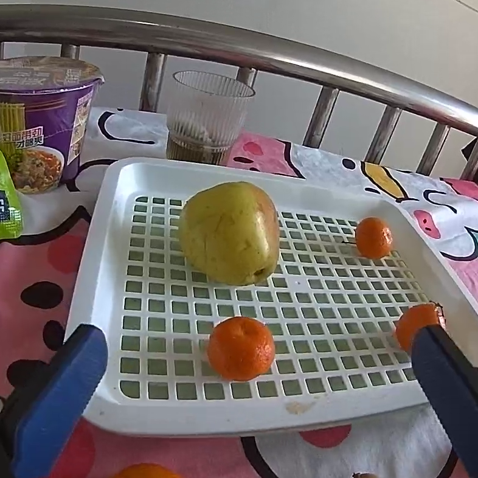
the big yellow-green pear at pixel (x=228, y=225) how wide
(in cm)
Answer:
Close to 6.7cm.
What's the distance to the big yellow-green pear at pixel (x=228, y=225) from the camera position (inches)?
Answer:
It's 9.2in away.
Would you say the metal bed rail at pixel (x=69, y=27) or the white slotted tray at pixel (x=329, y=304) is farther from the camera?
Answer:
It's the metal bed rail.
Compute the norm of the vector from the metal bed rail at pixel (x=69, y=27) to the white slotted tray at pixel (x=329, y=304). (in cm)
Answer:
Roughly 49.7cm in a straight line.
